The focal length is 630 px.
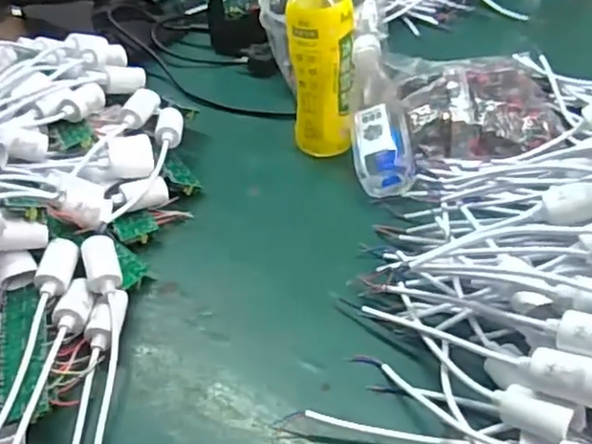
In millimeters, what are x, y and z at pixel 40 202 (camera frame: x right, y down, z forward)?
(-224, -17, 547)

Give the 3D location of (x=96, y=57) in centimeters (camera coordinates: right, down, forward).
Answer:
(-21.9, -18.0, 68.6)

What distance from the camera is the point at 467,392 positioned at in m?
0.472

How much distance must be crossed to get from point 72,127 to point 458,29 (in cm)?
53.8

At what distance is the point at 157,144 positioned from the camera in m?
0.663

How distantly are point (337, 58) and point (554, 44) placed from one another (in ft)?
1.228

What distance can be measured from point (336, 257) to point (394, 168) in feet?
0.371

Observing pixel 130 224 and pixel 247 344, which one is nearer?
pixel 247 344

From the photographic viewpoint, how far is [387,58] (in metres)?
0.750

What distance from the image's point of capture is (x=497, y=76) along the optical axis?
2.265 ft

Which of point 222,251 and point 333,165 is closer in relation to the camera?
point 222,251

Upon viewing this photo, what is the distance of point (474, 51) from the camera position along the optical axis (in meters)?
0.864

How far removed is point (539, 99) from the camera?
2.242 ft

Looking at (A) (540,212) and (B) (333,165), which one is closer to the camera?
(A) (540,212)

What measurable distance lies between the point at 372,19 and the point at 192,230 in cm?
30.3

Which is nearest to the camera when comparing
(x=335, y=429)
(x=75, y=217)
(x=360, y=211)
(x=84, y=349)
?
(x=335, y=429)

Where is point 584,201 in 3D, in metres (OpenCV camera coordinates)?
(0.203, -0.014, 0.456)

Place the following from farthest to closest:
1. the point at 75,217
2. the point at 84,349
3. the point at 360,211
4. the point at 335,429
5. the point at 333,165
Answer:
the point at 333,165 → the point at 360,211 → the point at 75,217 → the point at 84,349 → the point at 335,429

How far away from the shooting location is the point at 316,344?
0.507 metres

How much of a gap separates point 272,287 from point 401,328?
119 millimetres

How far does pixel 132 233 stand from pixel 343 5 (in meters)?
0.294

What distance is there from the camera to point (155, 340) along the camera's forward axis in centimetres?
52.4

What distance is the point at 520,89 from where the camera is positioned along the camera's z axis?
2.231 feet
